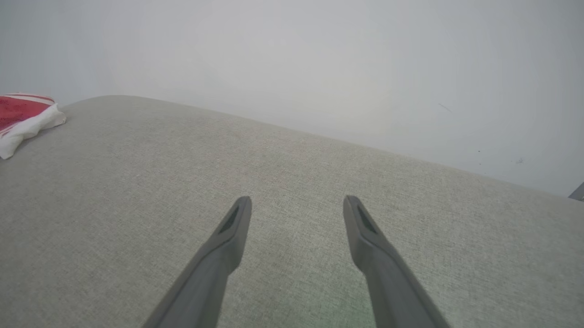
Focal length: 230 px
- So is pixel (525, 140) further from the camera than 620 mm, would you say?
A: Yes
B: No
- B
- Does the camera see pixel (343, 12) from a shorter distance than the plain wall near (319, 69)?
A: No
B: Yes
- B
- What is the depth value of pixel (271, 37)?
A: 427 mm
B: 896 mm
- A
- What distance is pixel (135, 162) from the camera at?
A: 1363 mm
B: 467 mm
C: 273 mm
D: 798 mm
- C
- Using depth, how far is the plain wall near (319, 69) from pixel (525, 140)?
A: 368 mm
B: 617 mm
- A
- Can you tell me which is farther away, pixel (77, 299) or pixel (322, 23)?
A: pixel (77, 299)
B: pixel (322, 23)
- B
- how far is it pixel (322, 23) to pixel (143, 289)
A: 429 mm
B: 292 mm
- A
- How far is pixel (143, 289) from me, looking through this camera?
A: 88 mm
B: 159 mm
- B
